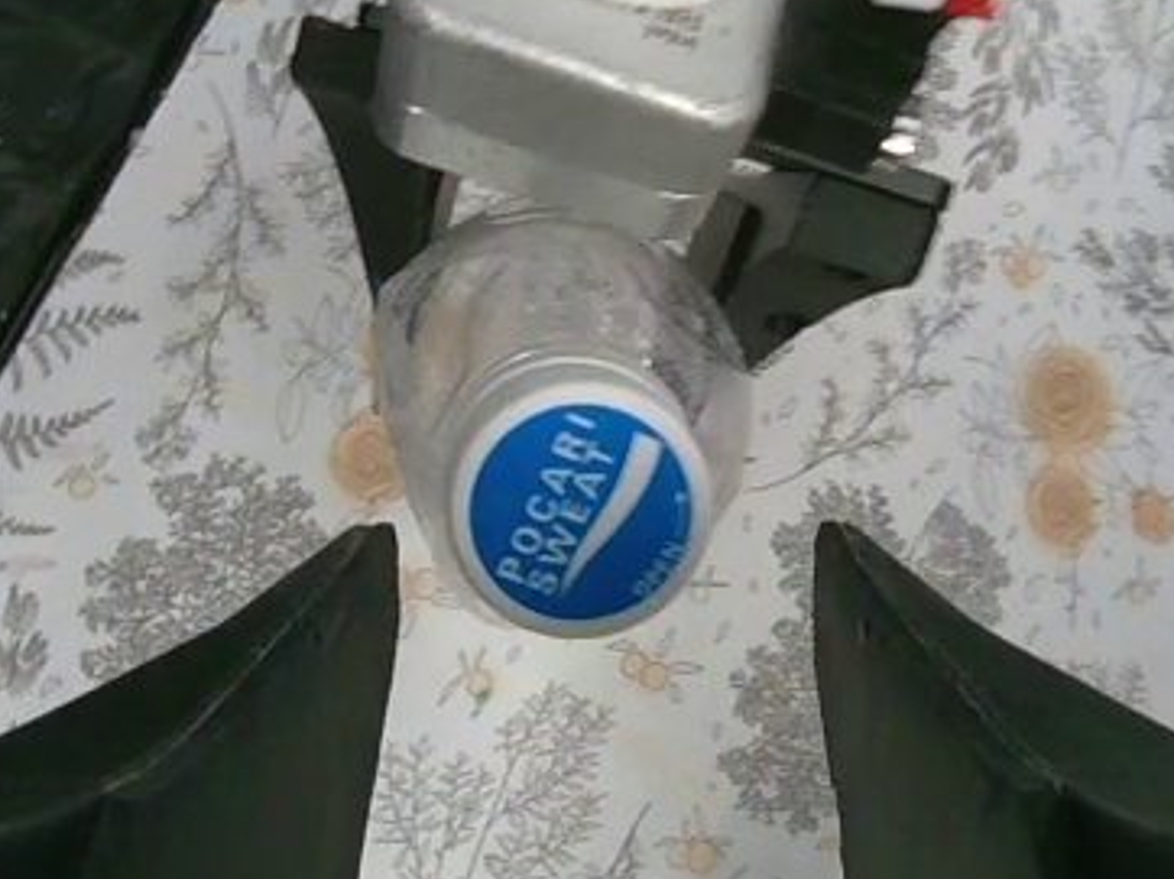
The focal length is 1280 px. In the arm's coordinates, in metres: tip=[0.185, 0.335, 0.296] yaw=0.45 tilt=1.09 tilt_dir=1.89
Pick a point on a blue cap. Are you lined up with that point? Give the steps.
Blue cap: pixel (585, 497)
Where the gripper would land if lowered straight down: (602, 557)
Gap right in the picture ~ -0.005 m
Gap up in the picture ~ 0.005 m
Picture right, in the arm's axes = (cos(yaw), sin(yaw)) = (cos(0.45), sin(0.45)) = (0.900, 0.435)
Picture up, in the arm's axes = (-sin(yaw), cos(yaw)) = (-0.435, 0.900)
Move = gap right * picture right + gap up * picture up = -0.005 * (0.900, 0.435) + 0.005 * (-0.435, 0.900) = (-0.007, 0.002) m
Goal = tip + move = (0.185, 0.335) + (-0.007, 0.002) = (0.178, 0.337) m
Length of the move = sqrt((-0.007)**2 + 0.002**2) = 0.007 m
Lined up (within 0.02 m)? 0.007 < 0.02, so yes
